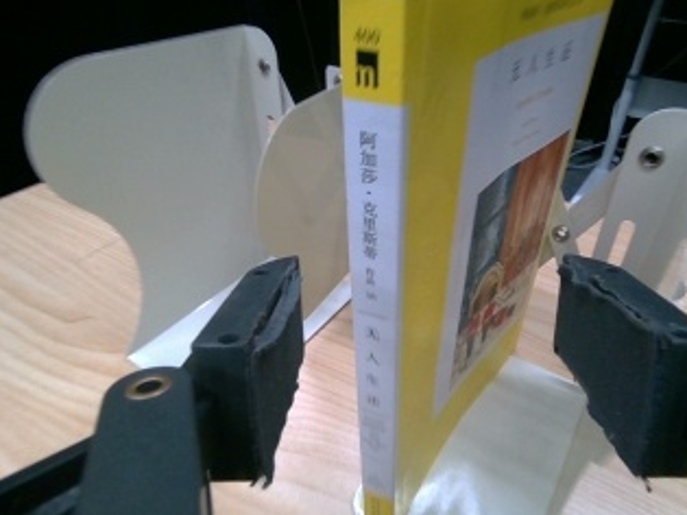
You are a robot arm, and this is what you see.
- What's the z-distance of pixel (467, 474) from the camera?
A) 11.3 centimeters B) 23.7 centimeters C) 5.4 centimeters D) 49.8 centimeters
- B
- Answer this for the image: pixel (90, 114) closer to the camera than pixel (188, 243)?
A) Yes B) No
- A
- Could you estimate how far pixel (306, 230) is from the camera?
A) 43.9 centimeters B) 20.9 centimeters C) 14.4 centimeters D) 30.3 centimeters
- D
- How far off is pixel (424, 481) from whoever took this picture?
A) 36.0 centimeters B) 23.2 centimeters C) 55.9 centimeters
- B
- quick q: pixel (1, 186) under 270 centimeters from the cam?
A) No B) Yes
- B
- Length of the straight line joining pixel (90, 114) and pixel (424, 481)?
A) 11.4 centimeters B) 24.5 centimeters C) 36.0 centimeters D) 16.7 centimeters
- B
